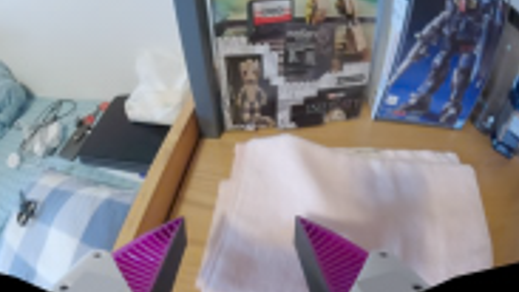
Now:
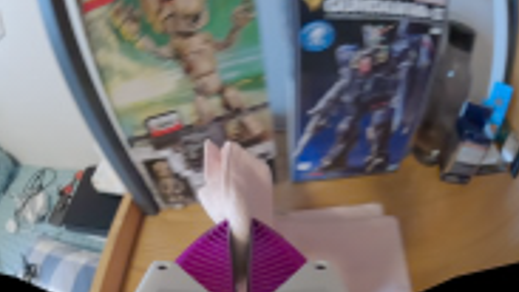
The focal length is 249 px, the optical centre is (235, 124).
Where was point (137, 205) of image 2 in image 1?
[198, 121]
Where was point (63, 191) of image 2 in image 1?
[83, 121]
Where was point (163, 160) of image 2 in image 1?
[254, 58]
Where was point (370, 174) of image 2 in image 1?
[441, 126]
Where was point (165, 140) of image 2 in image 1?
[266, 31]
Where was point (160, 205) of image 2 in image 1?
[227, 124]
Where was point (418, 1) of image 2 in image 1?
out of view
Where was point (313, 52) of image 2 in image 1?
out of view
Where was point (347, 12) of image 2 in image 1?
out of view
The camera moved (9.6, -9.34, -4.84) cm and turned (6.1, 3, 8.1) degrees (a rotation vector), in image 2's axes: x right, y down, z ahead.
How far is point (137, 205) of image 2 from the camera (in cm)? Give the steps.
Same point in image 1: (198, 121)
Lens distortion: too large to triangulate
Depth ≈ 37.2 cm
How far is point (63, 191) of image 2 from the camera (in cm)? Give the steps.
Same point in image 1: (83, 121)
Lens distortion: too large to triangulate
Depth ≈ 62.7 cm
